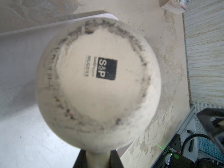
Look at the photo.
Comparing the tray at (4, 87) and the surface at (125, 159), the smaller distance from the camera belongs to the tray at (4, 87).
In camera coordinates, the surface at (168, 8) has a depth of 33.5 centimetres.
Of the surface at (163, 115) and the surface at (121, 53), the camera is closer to the surface at (121, 53).
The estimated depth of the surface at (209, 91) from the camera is 50.3 centimetres.
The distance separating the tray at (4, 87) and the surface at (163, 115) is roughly 41.5 centimetres.
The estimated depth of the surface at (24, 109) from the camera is 11.4 centimetres.
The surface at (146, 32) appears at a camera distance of 27.9 centimetres.
